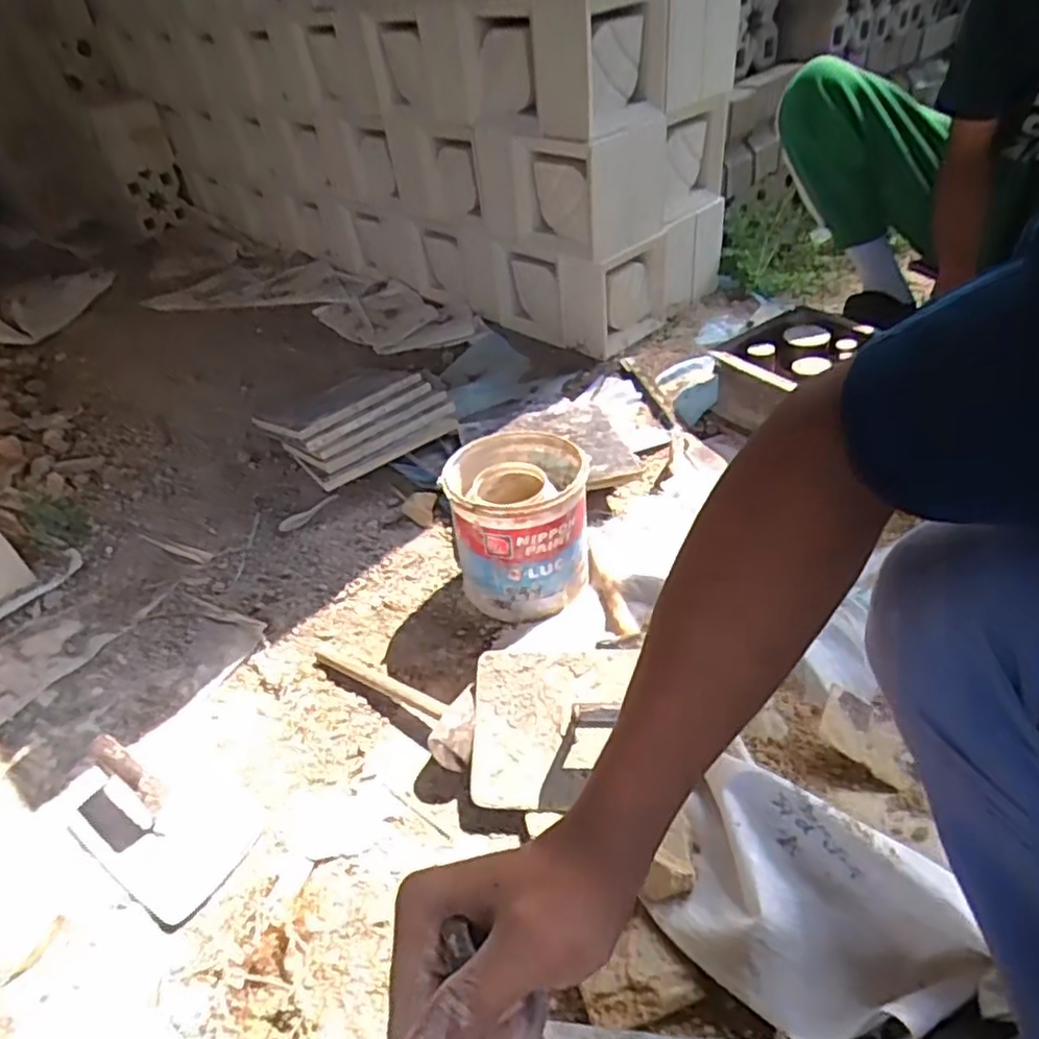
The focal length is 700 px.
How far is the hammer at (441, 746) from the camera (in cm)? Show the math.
Opposite edges: (316, 662), (473, 699)
Physical span parallel to the image plane ≈ 19.7 cm
Span in the image = √((473 - 316)² + (699 - 662)²) = 161 px
Depth = focal length × physical span / span in the image = 700 × 19.7 / 161 = 85.7 cm
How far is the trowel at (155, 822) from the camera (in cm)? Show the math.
Opposite edges: (97, 739), (243, 860)
Physical span parallel to the image plane ≈ 21.0 cm
Span in the image = √((243 - 97)² + (860 - 739)²) = 190 px
Depth = focal length × physical span / span in the image = 700 × 21.0 / 190 = 77.4 cm
